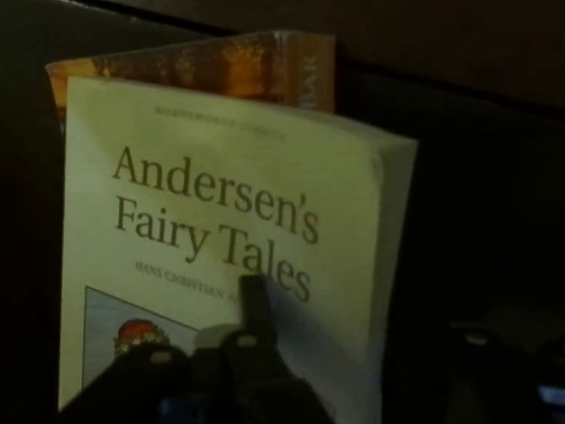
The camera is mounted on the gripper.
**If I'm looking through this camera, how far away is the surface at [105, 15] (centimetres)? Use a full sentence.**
From the lens, the surface at [105, 15] is about 25.5 cm away.

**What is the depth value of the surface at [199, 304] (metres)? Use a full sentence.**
The surface at [199, 304] appears at a camera distance of 0.187 m.

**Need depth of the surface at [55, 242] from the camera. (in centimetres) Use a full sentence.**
From the viewpoint of this photo, the surface at [55, 242] is 29.7 cm away.

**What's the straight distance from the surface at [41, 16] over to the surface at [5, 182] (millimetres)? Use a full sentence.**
The direct distance between the surface at [41, 16] and the surface at [5, 182] works out to 94 mm.

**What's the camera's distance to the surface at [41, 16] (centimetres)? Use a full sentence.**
The surface at [41, 16] appears at a camera distance of 27.8 cm.

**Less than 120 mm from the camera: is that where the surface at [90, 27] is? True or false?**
false

